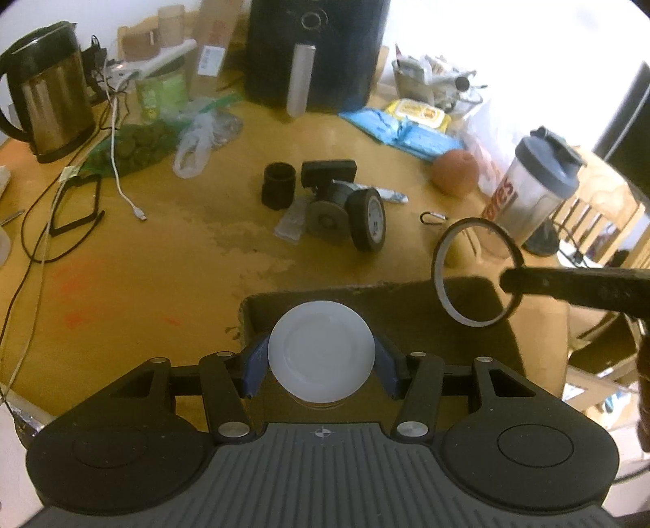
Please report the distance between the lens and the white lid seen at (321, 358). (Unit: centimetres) 13.2
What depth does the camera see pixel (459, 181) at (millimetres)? 417
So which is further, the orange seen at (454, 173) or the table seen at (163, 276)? orange
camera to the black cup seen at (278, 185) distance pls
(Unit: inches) 13.5
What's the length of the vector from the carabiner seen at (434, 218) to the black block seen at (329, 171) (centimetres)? 17.0
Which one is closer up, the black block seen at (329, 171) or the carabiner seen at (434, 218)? black block
